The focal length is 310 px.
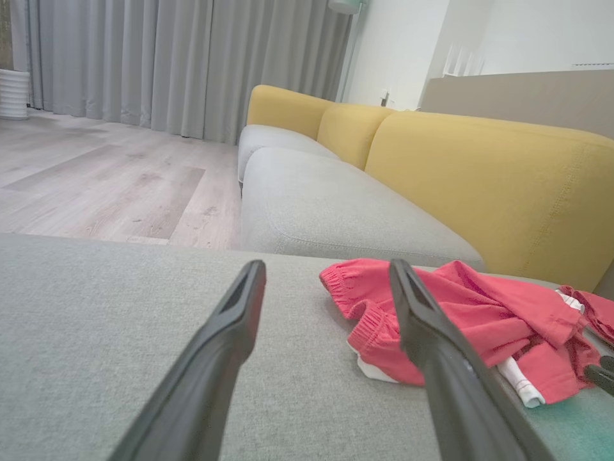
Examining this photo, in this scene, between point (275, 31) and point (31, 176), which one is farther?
point (275, 31)

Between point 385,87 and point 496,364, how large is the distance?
7.910 ft

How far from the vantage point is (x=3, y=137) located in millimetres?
1965

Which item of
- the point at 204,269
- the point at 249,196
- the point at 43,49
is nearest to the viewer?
the point at 204,269

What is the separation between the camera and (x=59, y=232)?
1085mm

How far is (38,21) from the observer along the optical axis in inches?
111.60

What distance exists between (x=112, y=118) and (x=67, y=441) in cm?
382.1

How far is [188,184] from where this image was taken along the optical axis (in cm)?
188.0

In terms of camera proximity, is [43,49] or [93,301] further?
[43,49]

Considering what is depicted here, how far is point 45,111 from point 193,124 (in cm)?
135.0

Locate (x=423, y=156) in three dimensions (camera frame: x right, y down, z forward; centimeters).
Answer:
(44.1, -28.0, 117.5)

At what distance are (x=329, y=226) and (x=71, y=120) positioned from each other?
3.302 meters

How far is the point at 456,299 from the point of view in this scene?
0.308m

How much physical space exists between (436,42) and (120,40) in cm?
292.8

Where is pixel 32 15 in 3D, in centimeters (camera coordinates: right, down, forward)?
(-241.8, -189.8, 281.0)

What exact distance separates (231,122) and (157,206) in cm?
227.4

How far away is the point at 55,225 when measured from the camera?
44.04 inches

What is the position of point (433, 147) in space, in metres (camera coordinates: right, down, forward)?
(0.459, -0.300, 1.119)

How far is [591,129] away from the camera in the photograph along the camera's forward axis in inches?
34.26

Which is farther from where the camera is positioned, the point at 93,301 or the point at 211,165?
the point at 211,165

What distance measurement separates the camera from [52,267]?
1.020ft

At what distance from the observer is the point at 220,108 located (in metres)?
3.407

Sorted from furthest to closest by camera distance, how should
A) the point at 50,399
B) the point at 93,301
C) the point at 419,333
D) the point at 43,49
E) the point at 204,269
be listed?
the point at 43,49 > the point at 204,269 > the point at 93,301 > the point at 50,399 > the point at 419,333
